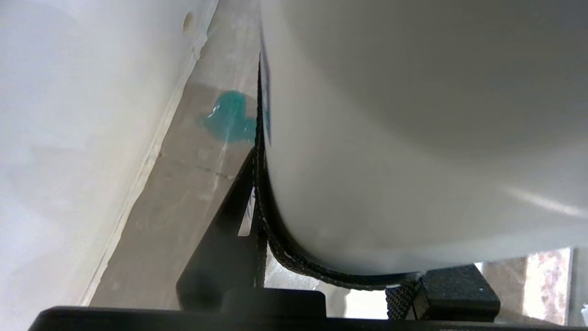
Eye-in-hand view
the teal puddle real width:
3.8 centimetres.
